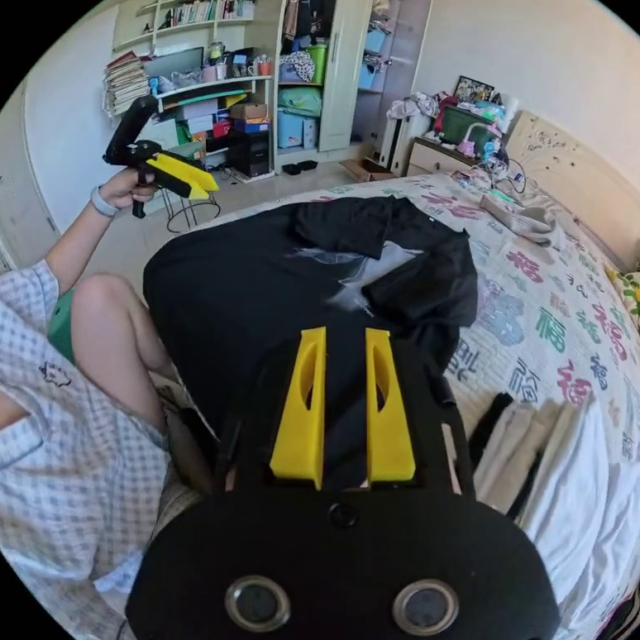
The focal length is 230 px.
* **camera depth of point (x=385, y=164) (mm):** 1662
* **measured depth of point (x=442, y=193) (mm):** 688
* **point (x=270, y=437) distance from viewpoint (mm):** 66
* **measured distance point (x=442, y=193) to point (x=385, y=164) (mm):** 1304
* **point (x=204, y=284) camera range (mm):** 343
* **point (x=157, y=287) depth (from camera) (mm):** 353
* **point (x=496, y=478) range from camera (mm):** 147
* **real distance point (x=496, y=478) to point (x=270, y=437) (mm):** 231
